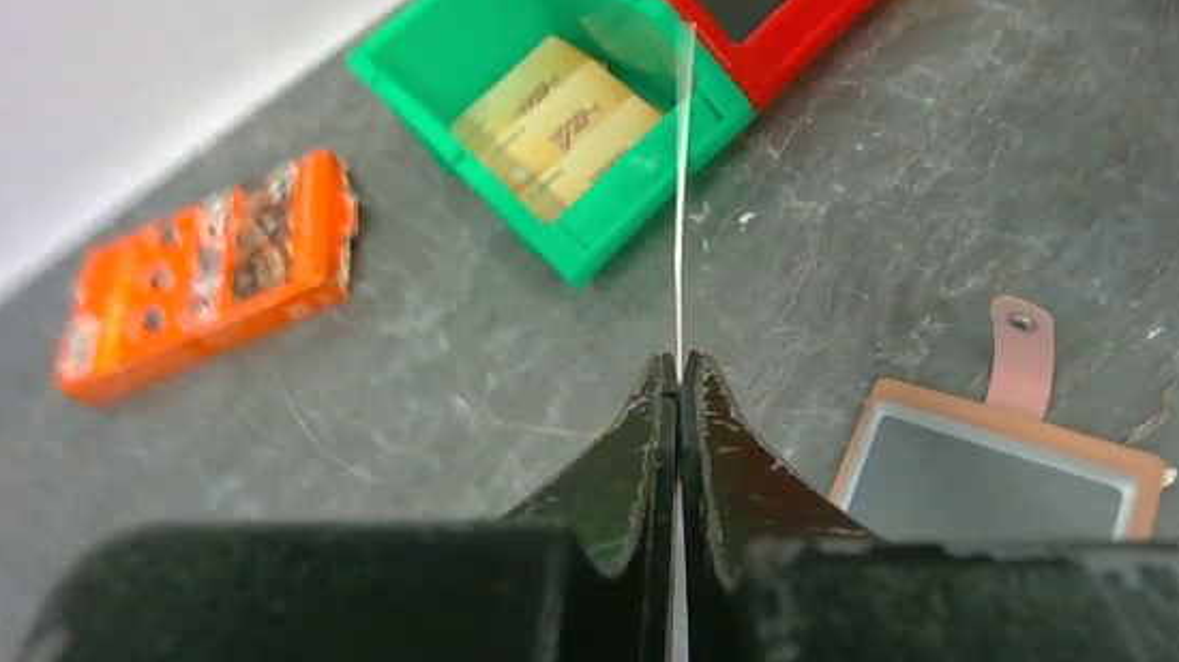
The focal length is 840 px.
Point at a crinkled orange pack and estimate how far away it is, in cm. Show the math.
Position in the image: (209, 271)
Edge pixels: (59, 342), (358, 212)
Span in pixels = √((358 - 59)² + (342 - 212)²) = 326 px
True span ≈ 19.4 cm
Distance = focal length · true span / span in pixels = 840 · 19.4 / 326 = 50.0 cm
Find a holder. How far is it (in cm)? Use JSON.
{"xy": [1000, 474], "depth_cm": 29.7}
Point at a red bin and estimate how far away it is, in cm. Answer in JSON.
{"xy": [822, 24], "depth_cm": 40.8}
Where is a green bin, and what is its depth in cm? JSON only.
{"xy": [431, 9], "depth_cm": 44.8}
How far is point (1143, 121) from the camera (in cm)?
36.2
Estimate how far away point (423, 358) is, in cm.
42.1
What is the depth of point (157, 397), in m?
0.469
